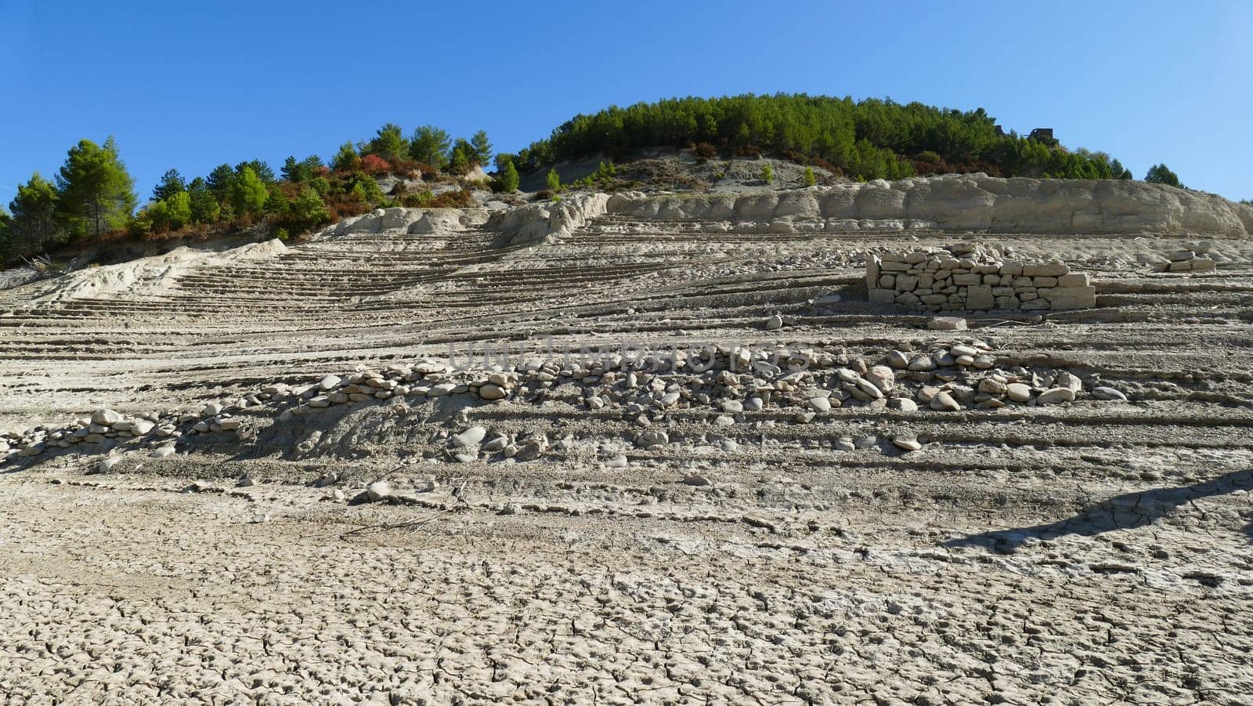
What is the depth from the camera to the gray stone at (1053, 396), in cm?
585.5
